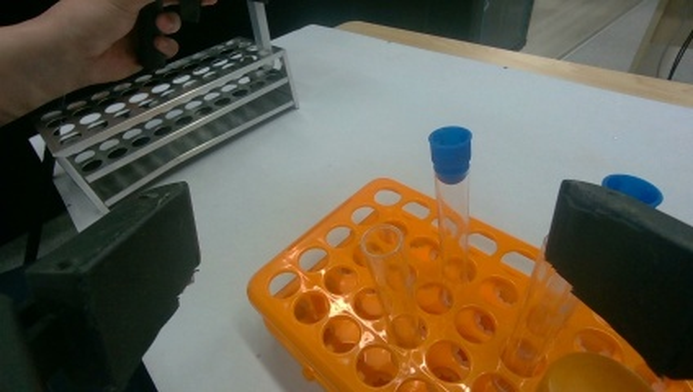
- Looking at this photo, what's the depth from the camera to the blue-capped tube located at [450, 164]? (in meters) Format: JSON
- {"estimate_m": 0.139}
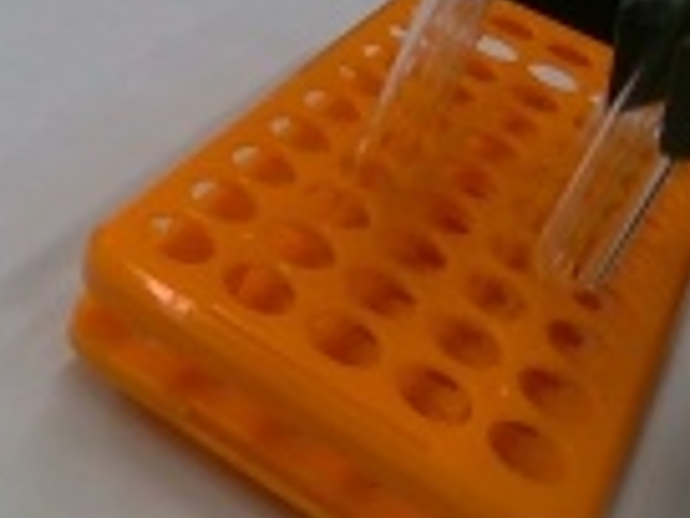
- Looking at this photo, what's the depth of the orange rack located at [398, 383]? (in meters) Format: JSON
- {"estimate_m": 0.252}
